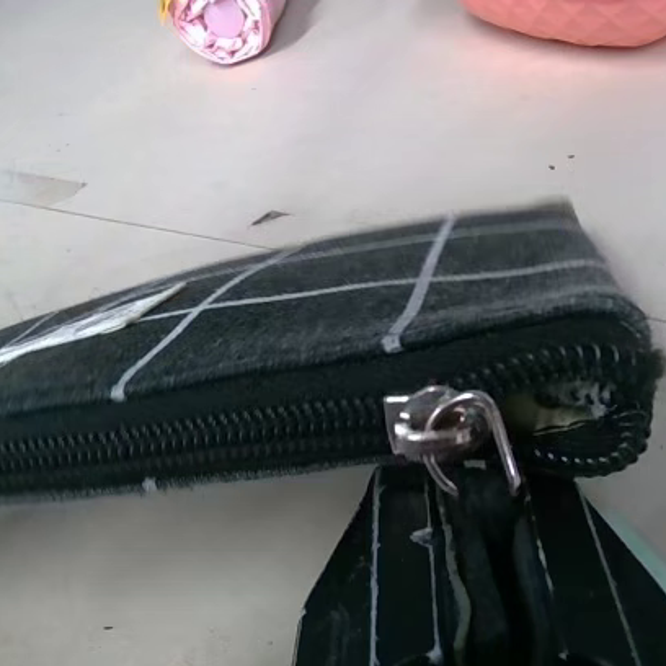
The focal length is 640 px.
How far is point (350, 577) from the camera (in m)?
0.064
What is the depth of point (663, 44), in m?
0.259
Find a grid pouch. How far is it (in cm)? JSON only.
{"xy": [255, 366], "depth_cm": 8.1}
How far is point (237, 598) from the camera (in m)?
0.147
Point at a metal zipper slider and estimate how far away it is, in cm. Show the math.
Location: (439, 423)
Edge pixels: (390, 442), (509, 438)
Size in pixels = √((509 − 390)² + (442 − 438)²) = 119 px
Physical size ≈ 1.3 cm
Distance from the camera = focal length × physical size ÷ size in pixels = 640 × 1.3 ÷ 119 = 7.0 cm
